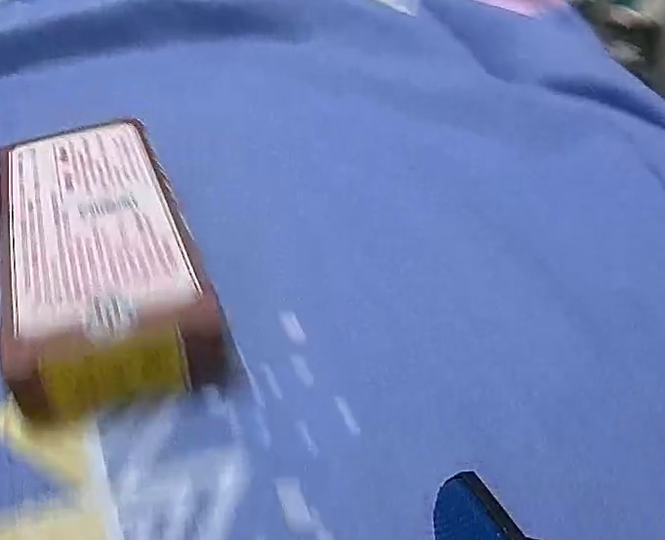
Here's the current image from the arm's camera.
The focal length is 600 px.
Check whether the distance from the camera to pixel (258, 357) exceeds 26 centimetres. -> No
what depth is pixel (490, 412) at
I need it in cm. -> Close to 15.4 centimetres.
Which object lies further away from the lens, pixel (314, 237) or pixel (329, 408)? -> Probably pixel (314, 237).
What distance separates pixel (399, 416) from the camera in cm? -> Maybe 15.3 centimetres.
